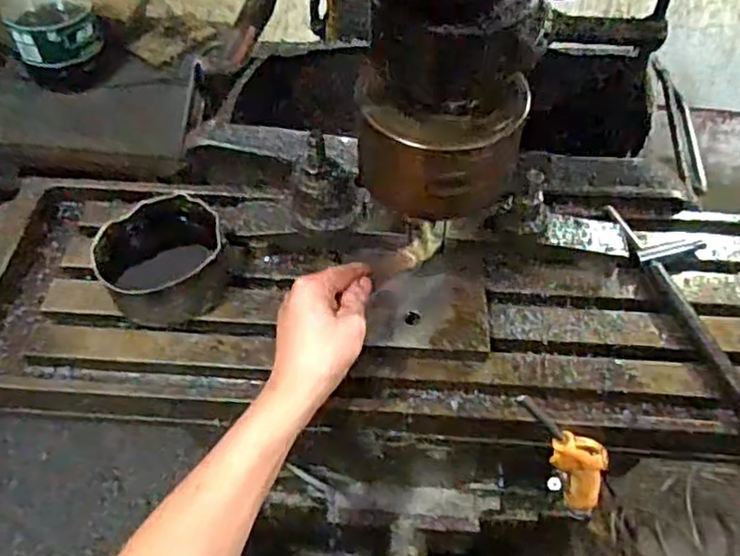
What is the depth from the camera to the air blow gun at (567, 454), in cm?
52.7
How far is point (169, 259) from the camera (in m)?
0.544
